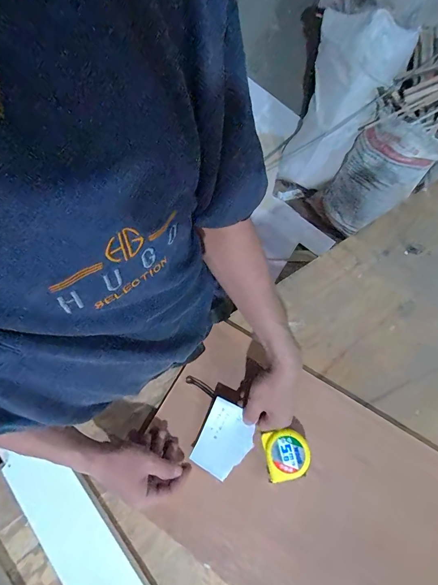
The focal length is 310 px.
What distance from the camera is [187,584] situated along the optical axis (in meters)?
0.487

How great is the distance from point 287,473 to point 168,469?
0.571 ft

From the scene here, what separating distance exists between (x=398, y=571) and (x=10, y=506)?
60.3cm

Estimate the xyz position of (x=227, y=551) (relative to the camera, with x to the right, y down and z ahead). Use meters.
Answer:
(0.011, 0.379, 0.491)

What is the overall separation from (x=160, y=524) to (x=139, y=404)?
0.173 m

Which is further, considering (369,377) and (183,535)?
(369,377)

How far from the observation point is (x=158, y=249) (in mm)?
203

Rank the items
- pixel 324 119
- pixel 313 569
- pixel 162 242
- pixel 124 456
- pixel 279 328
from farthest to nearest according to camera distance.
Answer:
pixel 324 119
pixel 313 569
pixel 124 456
pixel 279 328
pixel 162 242

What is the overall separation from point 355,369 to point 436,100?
99.8 centimetres

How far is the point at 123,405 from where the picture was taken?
1.804 feet

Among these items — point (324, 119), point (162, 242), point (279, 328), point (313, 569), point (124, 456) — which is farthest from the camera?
point (324, 119)

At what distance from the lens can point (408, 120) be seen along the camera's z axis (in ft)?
3.524

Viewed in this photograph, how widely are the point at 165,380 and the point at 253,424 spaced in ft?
0.545

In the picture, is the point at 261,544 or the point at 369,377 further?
the point at 369,377

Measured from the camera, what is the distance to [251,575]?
482 mm

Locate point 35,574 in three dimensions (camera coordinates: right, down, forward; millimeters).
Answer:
(-278, 424, 500)

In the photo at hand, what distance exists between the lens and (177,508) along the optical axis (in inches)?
19.63

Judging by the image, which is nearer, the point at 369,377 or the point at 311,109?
the point at 369,377

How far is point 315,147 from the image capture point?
1433mm

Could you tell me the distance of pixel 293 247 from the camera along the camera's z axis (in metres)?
1.497

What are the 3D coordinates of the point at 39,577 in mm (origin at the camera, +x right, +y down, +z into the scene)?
(-273, 427, 499)

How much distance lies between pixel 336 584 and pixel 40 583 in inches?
17.33

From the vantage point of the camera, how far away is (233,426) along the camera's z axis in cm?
49.7
